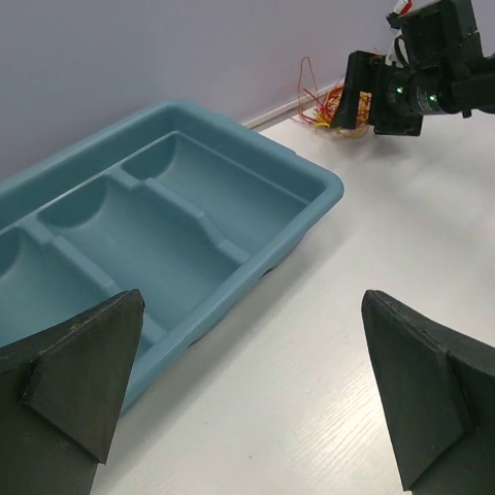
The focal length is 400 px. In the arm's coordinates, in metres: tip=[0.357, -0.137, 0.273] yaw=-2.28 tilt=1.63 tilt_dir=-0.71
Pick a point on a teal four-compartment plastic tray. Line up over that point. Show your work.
Teal four-compartment plastic tray: at (281, 246)
Where the gripper would land: (264, 479)
Error right in the picture: about 0.016 m
Error up in the picture: about 0.178 m
Picture right, in the arm's axes = (cos(yaw), sin(yaw)) = (cos(-2.28), sin(-2.28)) = (-0.651, -0.759)
Picture up, in the arm's axes = (-sin(yaw), cos(yaw)) = (0.759, -0.651)
Move = error right * picture right + error up * picture up = 0.016 * (-0.651, -0.759) + 0.178 * (0.759, -0.651) = (0.125, -0.128) m
Goal = tip + move = (0.357, -0.137) + (0.125, -0.128) = (0.482, -0.265) m
Distance to move = sqrt(0.125^2 + (-0.128)^2) = 0.179 m
Lined up already (within 0.02 m)? 0.179 >= 0.02, so no
